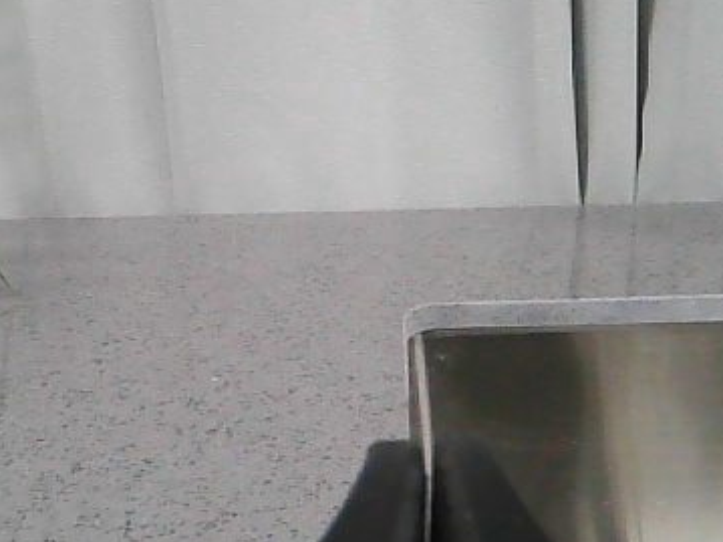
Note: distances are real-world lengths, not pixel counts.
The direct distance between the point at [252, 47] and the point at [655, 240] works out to 0.284 m.
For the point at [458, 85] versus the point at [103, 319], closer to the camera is the point at [103, 319].
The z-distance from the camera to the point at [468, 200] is 0.671 m.
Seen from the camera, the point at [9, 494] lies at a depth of 0.365 m.
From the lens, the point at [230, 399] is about 0.426 m away.
